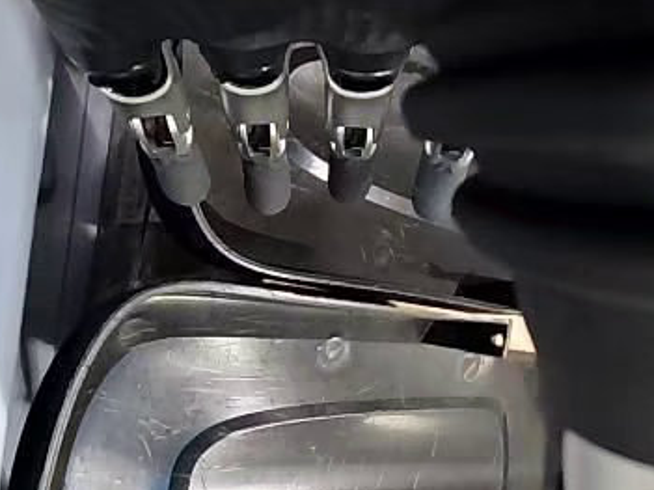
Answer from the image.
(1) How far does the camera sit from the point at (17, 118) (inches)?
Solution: 4.5 in, roughly.
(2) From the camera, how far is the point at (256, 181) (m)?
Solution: About 0.180 m from the camera.
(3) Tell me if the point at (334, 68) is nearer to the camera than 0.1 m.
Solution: Nope
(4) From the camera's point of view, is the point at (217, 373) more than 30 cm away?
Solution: Nope
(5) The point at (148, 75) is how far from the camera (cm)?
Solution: It's about 11.7 cm away.
